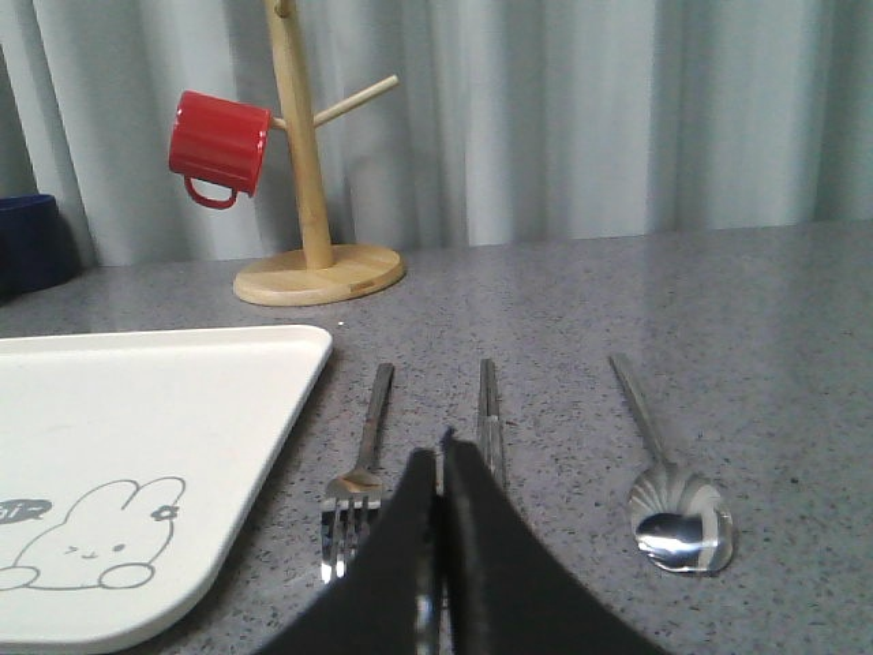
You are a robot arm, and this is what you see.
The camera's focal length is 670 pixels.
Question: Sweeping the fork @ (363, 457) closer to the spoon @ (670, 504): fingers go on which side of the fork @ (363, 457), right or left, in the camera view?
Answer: Left

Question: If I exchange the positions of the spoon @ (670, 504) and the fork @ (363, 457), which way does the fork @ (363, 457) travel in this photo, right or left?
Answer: Right

